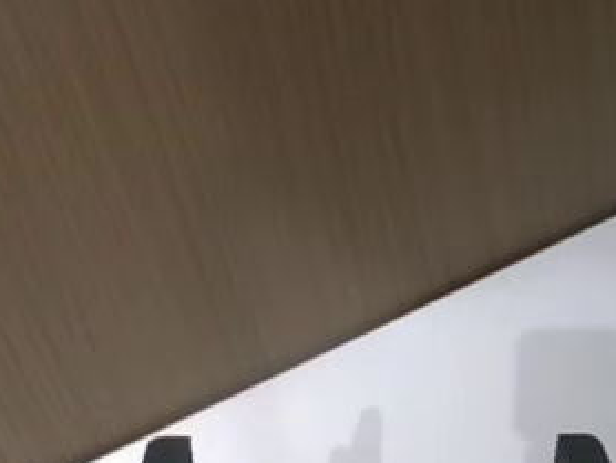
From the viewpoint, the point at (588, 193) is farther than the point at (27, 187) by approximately 5.1 in.
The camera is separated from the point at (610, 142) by 18.2 in.
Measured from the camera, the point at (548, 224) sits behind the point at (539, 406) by 5.1 in.
